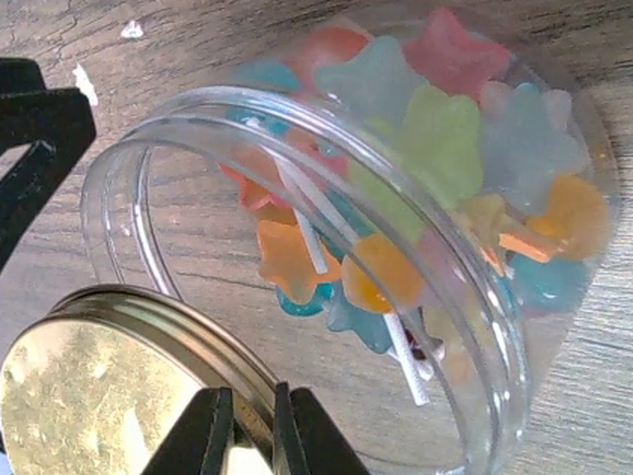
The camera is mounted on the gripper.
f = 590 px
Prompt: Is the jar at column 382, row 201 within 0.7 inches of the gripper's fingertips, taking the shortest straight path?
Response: nope

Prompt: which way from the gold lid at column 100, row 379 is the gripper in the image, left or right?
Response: right

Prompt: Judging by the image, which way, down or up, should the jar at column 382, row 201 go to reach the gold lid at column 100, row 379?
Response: down

